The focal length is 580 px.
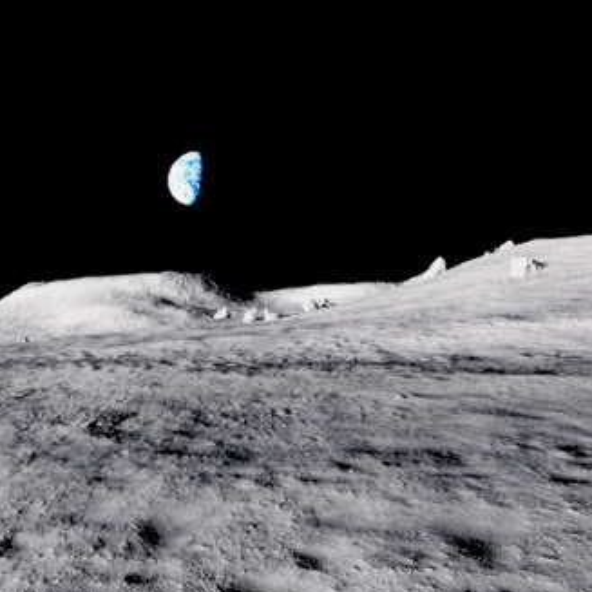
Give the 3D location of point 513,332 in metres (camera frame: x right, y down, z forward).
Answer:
(13.30, 2.51, 36.25)

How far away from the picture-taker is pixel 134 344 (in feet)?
200

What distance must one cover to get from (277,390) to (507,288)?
1808 inches

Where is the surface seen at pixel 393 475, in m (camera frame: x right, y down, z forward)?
(1.69, 3.15, 9.74)

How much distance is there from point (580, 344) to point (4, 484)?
2732 cm

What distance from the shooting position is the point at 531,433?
1223 cm

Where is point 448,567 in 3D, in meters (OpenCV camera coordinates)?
(1.70, 3.05, 6.13)

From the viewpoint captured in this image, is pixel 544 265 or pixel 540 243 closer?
pixel 544 265

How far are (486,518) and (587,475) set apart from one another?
2693mm

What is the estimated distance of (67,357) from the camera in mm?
50187

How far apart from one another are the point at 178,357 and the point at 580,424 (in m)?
32.1

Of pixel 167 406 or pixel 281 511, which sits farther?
pixel 167 406

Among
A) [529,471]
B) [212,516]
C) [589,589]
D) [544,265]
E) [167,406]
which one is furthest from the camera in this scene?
[544,265]

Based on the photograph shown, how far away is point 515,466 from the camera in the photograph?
9.90 m

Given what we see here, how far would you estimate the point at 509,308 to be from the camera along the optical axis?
1857 inches

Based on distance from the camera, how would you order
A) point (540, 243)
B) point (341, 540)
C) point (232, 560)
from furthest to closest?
point (540, 243) > point (341, 540) > point (232, 560)

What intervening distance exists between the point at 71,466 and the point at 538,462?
361 inches

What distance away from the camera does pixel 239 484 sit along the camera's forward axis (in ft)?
31.8

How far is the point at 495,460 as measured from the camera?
33.8ft

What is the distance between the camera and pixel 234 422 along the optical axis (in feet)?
50.5

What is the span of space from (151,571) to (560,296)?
160ft

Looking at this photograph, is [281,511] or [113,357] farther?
[113,357]

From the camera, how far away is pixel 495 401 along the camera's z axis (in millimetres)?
16362
